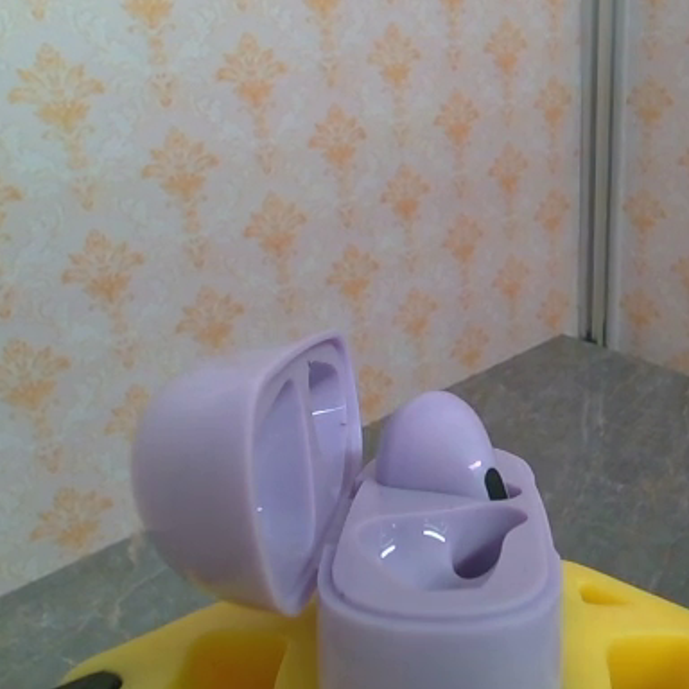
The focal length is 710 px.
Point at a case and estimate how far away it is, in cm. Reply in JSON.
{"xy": [436, 625], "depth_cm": 5.1}
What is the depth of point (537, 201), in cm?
81.0
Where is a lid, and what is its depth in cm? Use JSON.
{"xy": [239, 463], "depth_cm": 5.4}
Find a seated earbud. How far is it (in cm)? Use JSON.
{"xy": [436, 445], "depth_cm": 7.5}
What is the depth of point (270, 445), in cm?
6.5
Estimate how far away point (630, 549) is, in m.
0.527
